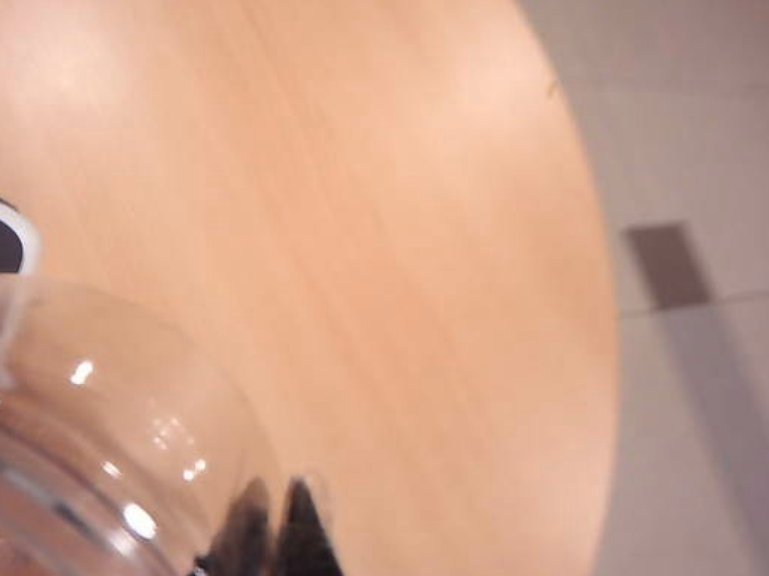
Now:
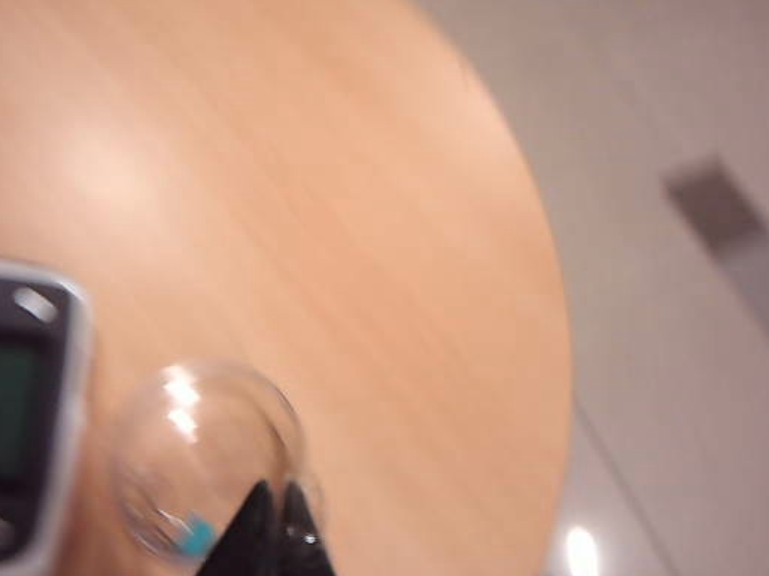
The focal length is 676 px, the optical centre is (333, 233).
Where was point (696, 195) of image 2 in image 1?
[659, 256]
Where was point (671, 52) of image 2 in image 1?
[676, 107]
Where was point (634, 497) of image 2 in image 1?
hidden
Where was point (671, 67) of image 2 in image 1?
[672, 122]
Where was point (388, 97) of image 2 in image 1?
[477, 81]
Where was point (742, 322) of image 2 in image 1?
[666, 393]
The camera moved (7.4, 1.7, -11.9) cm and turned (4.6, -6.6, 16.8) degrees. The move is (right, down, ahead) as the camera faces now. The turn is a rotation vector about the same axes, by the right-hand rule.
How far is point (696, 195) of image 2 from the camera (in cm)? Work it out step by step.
In image 1: (659, 256)
Lens distortion: small
Corrected for the turn = (659, 256) rotated by (-4.6, 6.6, -16.8) degrees = (760, 199)
Parallax in x = 760 − 696 = 64 px
Pixels from centre = 760 − 333 = 427 px
Depth = (focal length × move right − pixels from centre × move ahead) ÷ parallax = (676 × 7.4 − 427 × (-11.9)) ÷ 64 = (5002.4 − (-5081.3)) ÷ 64 = 10083.7 ÷ 64 = 157.6 cm
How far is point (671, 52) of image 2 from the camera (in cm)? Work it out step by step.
In image 1: (676, 107)
Lens distortion: small
Corrected for the turn = (676, 107) rotated by (-4.6, 6.6, -16.8) degrees = (725, 46)
Parallax in x = 725 − 671 = 54 px
Pixels from centre = 725 − 333 = 392 px
Depth = (focal length × move right − pixels from centre × move ahead) ÷ parallax = (676 × 7.4 − 392 × (-11.9)) ÷ 54 = (5002.4 − (-4664.8)) ÷ 54 = 9667.2 ÷ 54 = 179.0 cm
